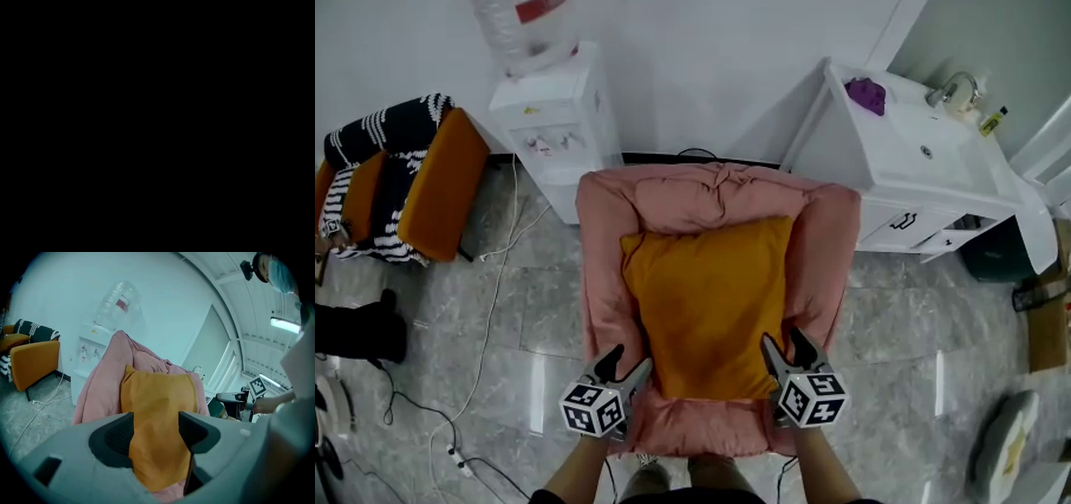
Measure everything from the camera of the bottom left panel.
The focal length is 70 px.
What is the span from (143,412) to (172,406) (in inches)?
3.71

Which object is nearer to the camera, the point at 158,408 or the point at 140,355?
the point at 158,408

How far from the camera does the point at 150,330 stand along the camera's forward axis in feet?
2.83

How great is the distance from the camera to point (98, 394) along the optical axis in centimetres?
15.3

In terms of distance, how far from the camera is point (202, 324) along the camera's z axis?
3.749 feet

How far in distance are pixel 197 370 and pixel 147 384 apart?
131.6cm

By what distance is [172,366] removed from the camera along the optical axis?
43.5 centimetres

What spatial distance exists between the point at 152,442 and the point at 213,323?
2.15 meters

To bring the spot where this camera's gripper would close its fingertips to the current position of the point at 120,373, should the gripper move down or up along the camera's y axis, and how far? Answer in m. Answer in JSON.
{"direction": "up", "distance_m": 0.061}

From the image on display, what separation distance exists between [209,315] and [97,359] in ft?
6.73

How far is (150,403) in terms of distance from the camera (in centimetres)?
21.5

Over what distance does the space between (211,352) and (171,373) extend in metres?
1.78

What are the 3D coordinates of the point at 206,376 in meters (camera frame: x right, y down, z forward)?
(1.351, 0.020, 1.839)

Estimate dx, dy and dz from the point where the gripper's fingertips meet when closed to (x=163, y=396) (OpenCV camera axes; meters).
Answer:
(0.012, 0.014, 0.129)

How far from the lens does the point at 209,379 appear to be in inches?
77.53

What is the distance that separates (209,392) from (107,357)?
4.569 feet

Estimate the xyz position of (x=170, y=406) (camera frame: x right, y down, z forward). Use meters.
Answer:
(0.042, 0.099, 0.231)

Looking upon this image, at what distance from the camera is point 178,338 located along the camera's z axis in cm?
102.6

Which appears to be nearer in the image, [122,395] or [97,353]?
[122,395]

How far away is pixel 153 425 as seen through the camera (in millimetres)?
190

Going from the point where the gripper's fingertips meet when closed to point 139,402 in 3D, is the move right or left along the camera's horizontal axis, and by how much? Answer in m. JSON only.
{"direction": "left", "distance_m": 0.060}

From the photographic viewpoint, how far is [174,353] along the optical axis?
1102mm

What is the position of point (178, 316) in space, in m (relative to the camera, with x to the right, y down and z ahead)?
(0.292, -0.860, 0.877)

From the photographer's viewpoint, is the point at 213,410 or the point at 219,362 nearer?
the point at 213,410

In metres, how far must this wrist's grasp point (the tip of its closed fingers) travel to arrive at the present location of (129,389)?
0.14

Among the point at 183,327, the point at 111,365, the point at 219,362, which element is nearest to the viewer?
the point at 111,365

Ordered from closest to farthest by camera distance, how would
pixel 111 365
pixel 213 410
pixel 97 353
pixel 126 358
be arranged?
1. pixel 111 365
2. pixel 126 358
3. pixel 97 353
4. pixel 213 410
